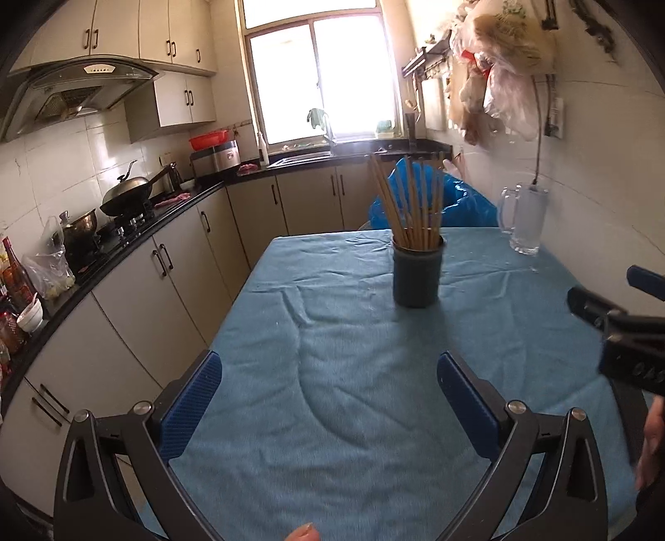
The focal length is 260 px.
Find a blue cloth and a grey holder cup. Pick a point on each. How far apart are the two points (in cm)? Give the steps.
Blue cloth: at (328, 423), depth ≈ 24.2 cm
Grey holder cup: at (416, 271), depth ≈ 34.0 cm
Difference in the image plane ≈ 20.4 cm
Depth difference = 34.0 - 24.2 = 9.8 cm
Total distance = √(difference in the image plane² + depth difference²) = √(20.4² + 9.8²) = 22.6 cm
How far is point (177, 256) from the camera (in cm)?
104.6
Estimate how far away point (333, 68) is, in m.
1.51
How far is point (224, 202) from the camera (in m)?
1.48
